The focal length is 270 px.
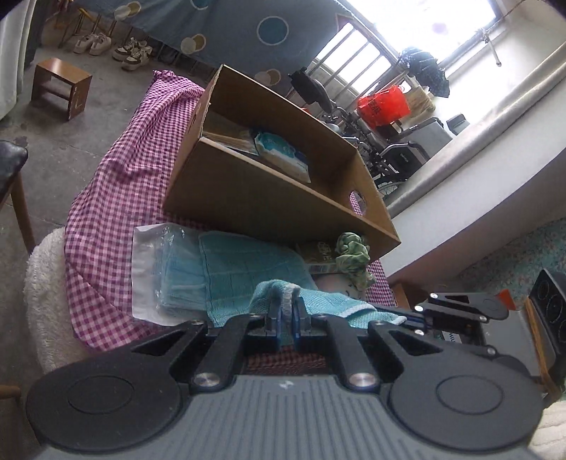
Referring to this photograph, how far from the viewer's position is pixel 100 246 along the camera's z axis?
23.0 centimetres

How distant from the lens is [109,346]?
19.1 cm

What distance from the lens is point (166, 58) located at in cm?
142.0

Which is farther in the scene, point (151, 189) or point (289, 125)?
point (289, 125)

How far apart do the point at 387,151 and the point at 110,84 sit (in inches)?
62.54

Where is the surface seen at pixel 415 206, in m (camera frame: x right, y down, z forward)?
(0.673, -0.172, 1.228)

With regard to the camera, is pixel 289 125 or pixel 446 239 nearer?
pixel 289 125

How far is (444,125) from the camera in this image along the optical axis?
1711mm

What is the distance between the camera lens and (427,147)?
5.019 feet

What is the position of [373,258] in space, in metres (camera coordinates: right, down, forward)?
(0.161, 0.034, 0.457)

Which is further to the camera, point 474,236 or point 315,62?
point 315,62

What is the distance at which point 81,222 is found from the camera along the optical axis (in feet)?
0.73

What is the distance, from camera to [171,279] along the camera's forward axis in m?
0.26

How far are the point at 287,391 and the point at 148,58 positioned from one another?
1915mm

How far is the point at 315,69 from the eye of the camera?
1669 mm

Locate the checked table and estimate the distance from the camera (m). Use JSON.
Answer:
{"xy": [103, 197], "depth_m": 0.254}

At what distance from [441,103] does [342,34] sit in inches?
41.34

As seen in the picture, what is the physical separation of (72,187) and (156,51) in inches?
53.32
